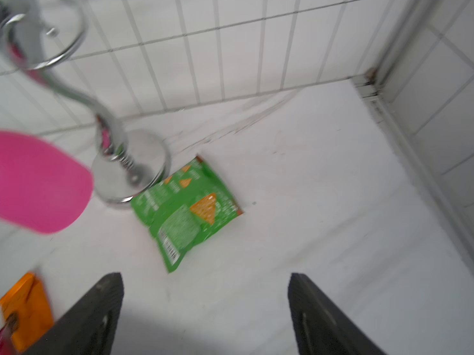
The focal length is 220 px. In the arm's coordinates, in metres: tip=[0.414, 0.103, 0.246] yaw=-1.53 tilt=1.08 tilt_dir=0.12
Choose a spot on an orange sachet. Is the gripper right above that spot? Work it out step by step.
Orange sachet: pixel (26, 303)
Going straight down, the gripper lands at: (234, 312)
Offset right in the image ~ -0.293 m
Offset up in the image ~ 0.008 m
Image right, in the arm's axes = (cos(yaw), sin(yaw)) = (cos(-1.53), sin(-1.53)) = (0.041, -0.999)
Image up, in the arm's axes = (-sin(yaw), cos(yaw)) = (0.999, 0.041)
Move = offset right * image right + offset up * image up = -0.293 * (0.041, -0.999) + 0.008 * (0.999, 0.041) = (-0.004, 0.293) m
Target = tip + move = (0.414, 0.103) + (-0.004, 0.293) = (0.410, 0.396) m
Distance to move = sqrt((-0.004)**2 + 0.293**2) = 0.293 m
Lined up (within 0.02 m)? 0.293 >= 0.02, so no
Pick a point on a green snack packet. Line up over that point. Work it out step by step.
Green snack packet: pixel (186, 212)
Going straight down, the gripper lands at: (234, 312)
Offset right in the image ~ -0.058 m
Offset up in the image ~ 0.108 m
Image right, in the arm's axes = (cos(yaw), sin(yaw)) = (cos(-1.53), sin(-1.53)) = (0.041, -0.999)
Image up, in the arm's axes = (-sin(yaw), cos(yaw)) = (0.999, 0.041)
Move = offset right * image right + offset up * image up = -0.058 * (0.041, -0.999) + 0.108 * (0.999, 0.041) = (0.106, 0.062) m
Target = tip + move = (0.414, 0.103) + (0.106, 0.062) = (0.520, 0.165) m
Distance to move = sqrt(0.106**2 + 0.062**2) = 0.123 m
Lined up already (within 0.02 m)? 0.123 >= 0.02, so no
